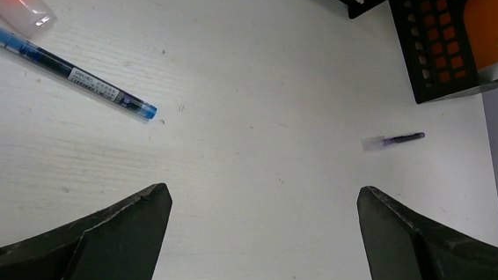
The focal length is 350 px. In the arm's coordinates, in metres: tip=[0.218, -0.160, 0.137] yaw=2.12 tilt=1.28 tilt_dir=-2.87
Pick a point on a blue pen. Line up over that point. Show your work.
Blue pen: pixel (79, 76)
Where the gripper would land: (149, 216)
Error right in the picture ≈ -0.059 m
Error up in the picture ≈ 0.082 m
Picture right, in the arm's axes = (cos(yaw), sin(yaw)) = (cos(2.12), sin(2.12)) = (-0.522, 0.853)
Picture up, in the arm's axes = (-sin(yaw), cos(yaw)) = (-0.853, -0.522)
Move = error right · picture right + error up · picture up = -0.059 · (-0.522, 0.853) + 0.082 · (-0.853, -0.522) = (-0.039, -0.093) m
Target = tip + move = (0.218, -0.160) + (-0.039, -0.093) = (0.179, -0.253) m
Length of the move = √((-0.039)² + (-0.093)²) = 0.101 m
Already lined up (within 0.02 m)? 0.101 ≥ 0.02, so no
